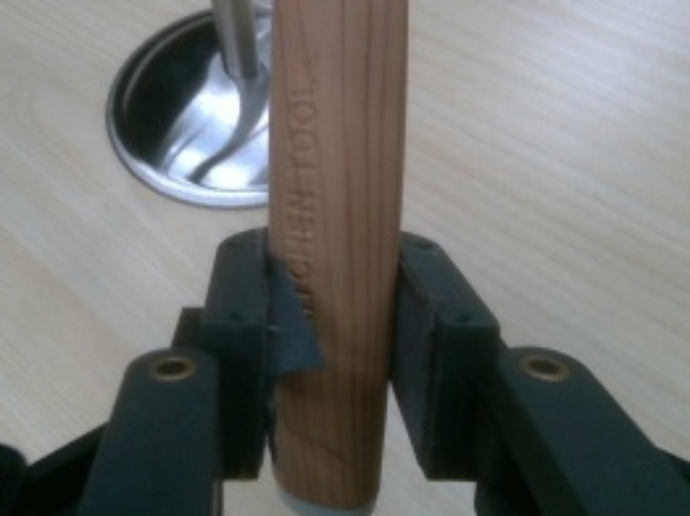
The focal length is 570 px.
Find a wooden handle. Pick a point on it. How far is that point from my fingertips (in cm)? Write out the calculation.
Where the fingertips would meet: at (315, 270), depth ≈ 11.2 cm
Wooden handle: at (338, 46), depth ≈ 7.8 cm
Forward = object depth − fingertip depth = 7.8 − 11.2 = -3.4 cm
Right of the fingertips ≈ 0.0 cm
Down from the fingertips ≈ -3.3 cm
Straight-line distance = √(forward² + right² + down²) = √((-3.4)² + 0.0² + (-3.3)²) = 4.7 cm
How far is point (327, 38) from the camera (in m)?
0.078
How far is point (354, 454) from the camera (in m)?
0.095
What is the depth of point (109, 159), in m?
0.289
